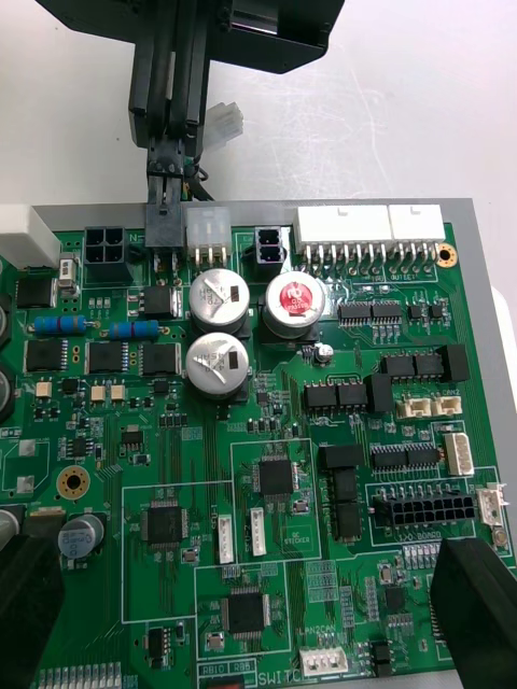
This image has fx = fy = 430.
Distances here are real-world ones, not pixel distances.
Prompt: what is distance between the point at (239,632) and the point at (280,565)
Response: about 0.8 inches

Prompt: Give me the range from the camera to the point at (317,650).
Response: about 4.5 inches

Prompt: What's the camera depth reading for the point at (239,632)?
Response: about 4.5 inches

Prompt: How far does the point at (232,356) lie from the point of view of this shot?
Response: about 4.6 inches

